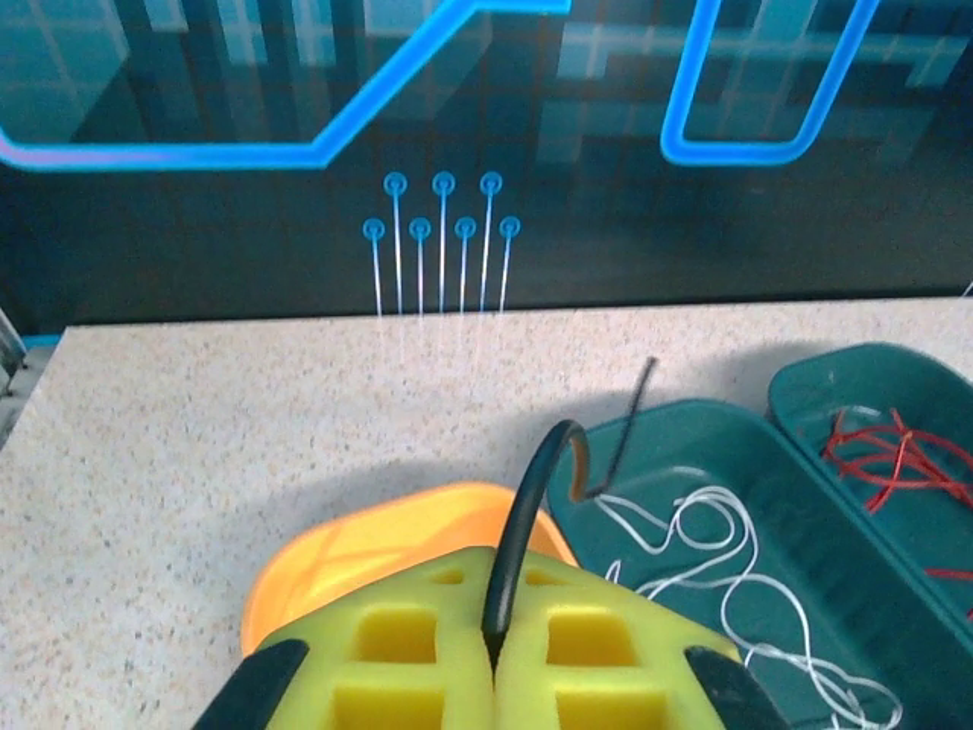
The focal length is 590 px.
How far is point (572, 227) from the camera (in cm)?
49.7
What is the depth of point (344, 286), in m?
0.505
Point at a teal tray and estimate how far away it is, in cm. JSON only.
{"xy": [873, 624], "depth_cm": 33.1}
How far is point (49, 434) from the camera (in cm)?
41.5
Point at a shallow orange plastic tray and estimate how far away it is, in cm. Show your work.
Position in the image: (345, 554)
Edge pixels: (246, 607), (508, 490)
Size in the image = √((508 − 246)² + (607 − 490)²) = 287 px
Actual size ≈ 14.4 cm
Depth = focal length × actual size / size in the image = 590 × 14.4 / 287 = 29.6 cm
